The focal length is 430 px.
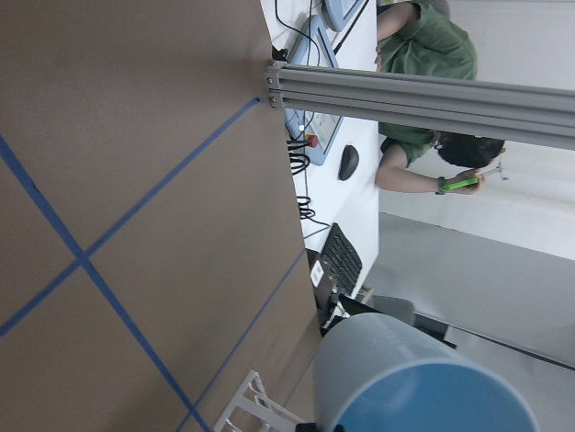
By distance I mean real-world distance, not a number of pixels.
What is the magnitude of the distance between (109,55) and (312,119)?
1.993 feet

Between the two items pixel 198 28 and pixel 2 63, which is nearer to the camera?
pixel 2 63

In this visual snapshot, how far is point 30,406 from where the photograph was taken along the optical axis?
17.24 inches

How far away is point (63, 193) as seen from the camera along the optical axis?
41.5 cm

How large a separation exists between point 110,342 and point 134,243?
124 millimetres

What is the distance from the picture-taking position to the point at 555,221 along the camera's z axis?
7.476 feet

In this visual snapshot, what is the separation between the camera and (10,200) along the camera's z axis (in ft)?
1.224

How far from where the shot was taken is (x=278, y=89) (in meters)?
0.650

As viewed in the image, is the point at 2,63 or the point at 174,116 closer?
the point at 2,63

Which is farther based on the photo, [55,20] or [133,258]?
[133,258]

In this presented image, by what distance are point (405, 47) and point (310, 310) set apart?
0.967 metres

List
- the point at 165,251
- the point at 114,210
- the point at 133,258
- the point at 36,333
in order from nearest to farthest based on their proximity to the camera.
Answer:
the point at 36,333 → the point at 114,210 → the point at 133,258 → the point at 165,251

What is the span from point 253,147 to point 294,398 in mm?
758

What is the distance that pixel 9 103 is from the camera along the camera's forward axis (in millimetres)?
353

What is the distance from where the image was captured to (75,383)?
483mm

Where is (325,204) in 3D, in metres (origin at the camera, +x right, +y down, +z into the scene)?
(0.112, -0.034, 1.256)

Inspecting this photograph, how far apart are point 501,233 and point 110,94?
7.545 ft

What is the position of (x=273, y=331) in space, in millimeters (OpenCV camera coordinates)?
(-30, 247, 913)

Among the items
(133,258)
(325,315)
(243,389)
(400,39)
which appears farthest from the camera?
(400,39)

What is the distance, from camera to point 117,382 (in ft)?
1.769

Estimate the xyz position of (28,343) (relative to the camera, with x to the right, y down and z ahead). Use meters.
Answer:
(-0.255, 0.125, 0.420)

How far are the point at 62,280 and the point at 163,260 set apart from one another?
141 millimetres

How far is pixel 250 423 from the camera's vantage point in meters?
0.931
